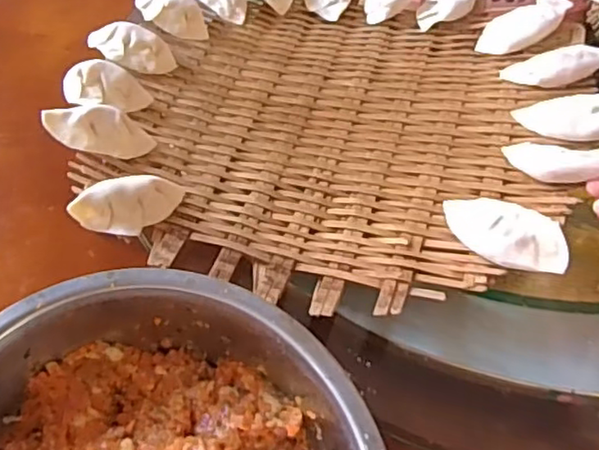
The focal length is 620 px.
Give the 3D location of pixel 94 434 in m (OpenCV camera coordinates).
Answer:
(-0.114, 0.113, 0.339)

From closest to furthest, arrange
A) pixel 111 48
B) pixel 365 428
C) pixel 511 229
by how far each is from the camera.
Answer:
pixel 365 428
pixel 511 229
pixel 111 48

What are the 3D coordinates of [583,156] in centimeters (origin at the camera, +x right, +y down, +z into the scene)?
(17.6, -4.8, 43.0)

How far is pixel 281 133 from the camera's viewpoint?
481 mm

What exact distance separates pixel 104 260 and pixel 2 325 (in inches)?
5.44

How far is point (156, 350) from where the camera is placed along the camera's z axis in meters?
0.383

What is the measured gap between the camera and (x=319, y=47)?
1.826ft

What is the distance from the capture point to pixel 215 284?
0.355m

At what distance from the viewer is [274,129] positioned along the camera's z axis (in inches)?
19.02

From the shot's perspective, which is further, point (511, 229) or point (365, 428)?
point (511, 229)

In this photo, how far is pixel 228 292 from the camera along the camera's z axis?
0.354m

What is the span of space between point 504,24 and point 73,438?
46.7 centimetres

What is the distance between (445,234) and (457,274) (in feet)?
0.108

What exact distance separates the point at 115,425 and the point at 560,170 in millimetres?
318

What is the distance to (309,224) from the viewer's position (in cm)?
42.4

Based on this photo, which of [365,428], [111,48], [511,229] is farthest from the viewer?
[111,48]

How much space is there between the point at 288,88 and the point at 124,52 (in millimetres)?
143

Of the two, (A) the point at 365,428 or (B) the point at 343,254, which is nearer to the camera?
(A) the point at 365,428

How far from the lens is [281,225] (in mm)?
420

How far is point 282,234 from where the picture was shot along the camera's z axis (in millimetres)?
414

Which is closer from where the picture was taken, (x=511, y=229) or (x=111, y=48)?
(x=511, y=229)

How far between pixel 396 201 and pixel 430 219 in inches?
1.02

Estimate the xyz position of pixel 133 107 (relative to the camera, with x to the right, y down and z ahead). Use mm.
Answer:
(-131, -93, 462)
